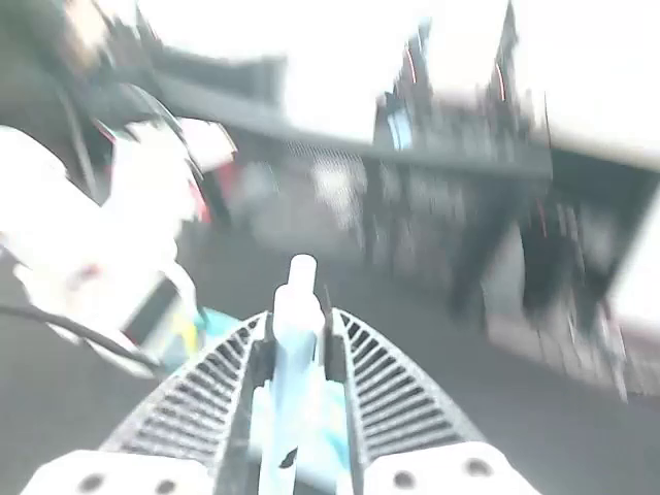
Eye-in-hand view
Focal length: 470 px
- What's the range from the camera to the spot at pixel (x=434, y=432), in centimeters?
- Looks like 8.3 centimeters.
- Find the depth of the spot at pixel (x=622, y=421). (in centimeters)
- Looks like 44.1 centimeters.
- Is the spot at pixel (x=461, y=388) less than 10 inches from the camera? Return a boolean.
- False
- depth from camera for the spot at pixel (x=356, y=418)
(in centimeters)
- It's about 8.8 centimeters away.
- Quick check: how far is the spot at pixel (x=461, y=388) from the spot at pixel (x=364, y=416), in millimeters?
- About 411 millimeters apart.
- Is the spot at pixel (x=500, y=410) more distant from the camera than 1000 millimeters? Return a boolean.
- False
